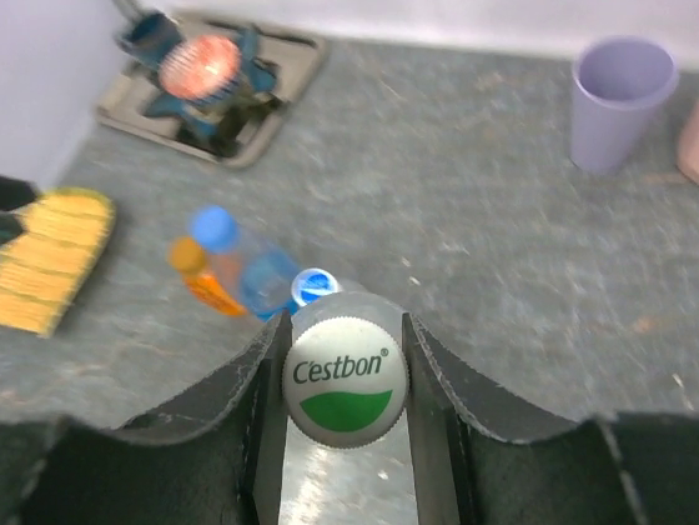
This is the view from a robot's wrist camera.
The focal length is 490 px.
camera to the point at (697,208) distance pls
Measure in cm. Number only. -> 50.3
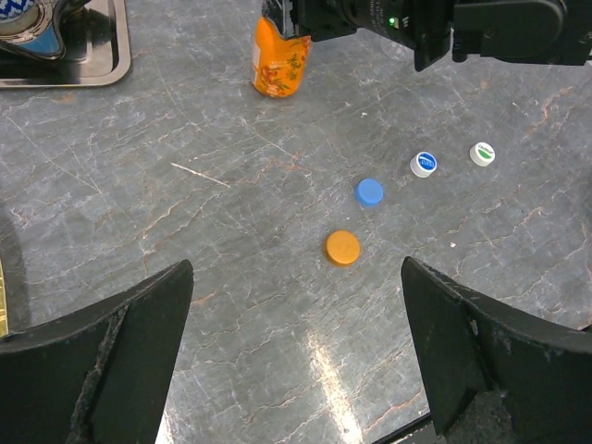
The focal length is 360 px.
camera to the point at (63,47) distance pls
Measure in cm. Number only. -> 36.9
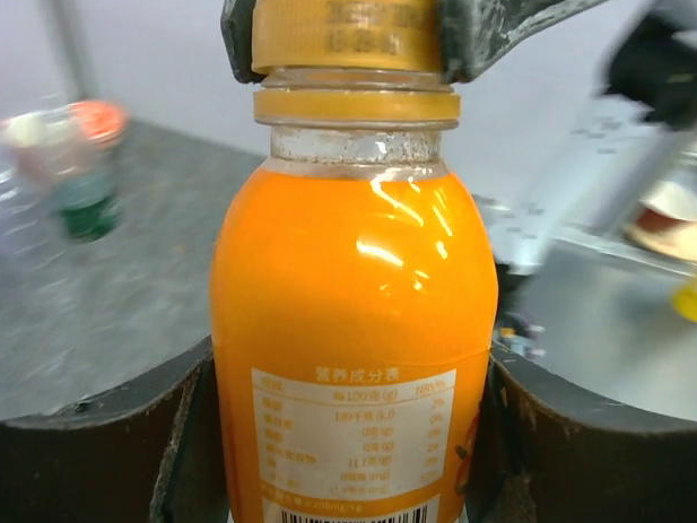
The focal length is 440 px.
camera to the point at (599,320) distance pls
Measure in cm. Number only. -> 65.8
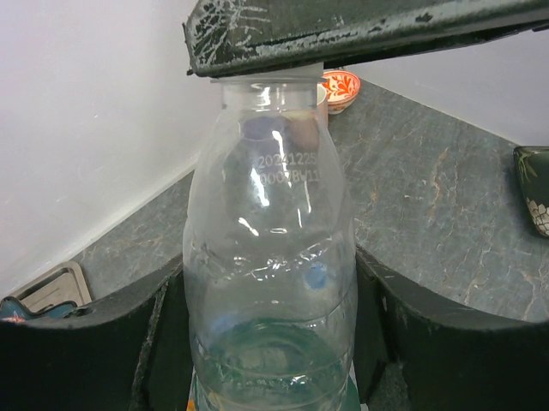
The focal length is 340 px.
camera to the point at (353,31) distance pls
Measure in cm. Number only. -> 6.7
